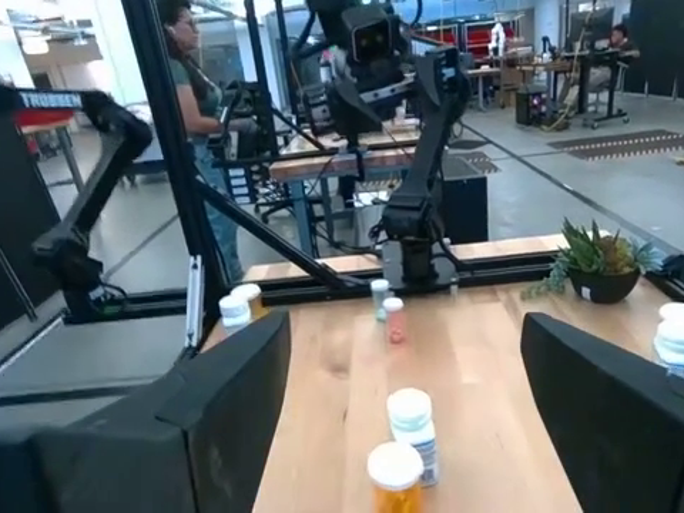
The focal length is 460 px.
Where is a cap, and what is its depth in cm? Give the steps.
Position in the image: (395, 462)
Edges: (368, 466), (422, 466)
Apparent size = 422 - 368 = 54 px
True size ≈ 4.5 cm
Distance = focal length * true size / apparent size = 460 * 4.5 / 54 = 38.3 cm
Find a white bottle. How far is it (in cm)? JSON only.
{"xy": [674, 339], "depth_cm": 46.8}
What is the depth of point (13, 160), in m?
2.933
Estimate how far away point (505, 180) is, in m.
4.263
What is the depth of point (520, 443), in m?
0.468
